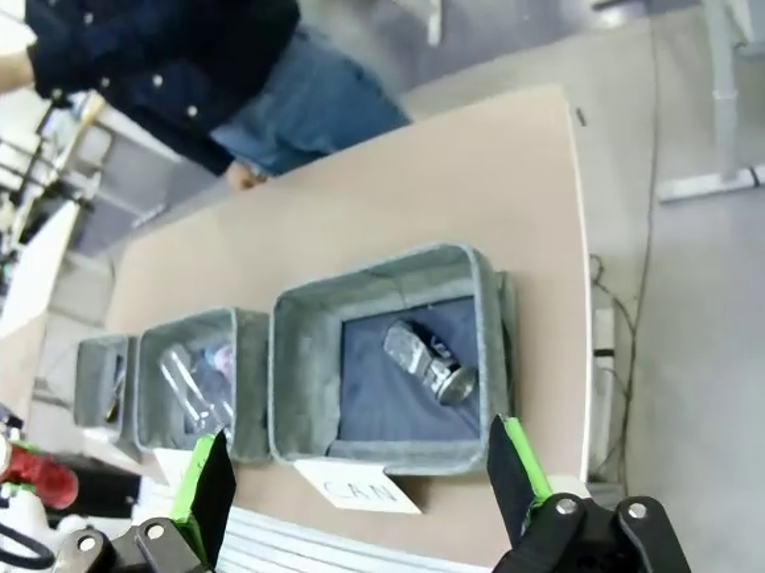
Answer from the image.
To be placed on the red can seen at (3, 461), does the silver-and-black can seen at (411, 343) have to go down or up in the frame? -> down
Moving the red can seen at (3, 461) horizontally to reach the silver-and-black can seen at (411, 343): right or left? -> right
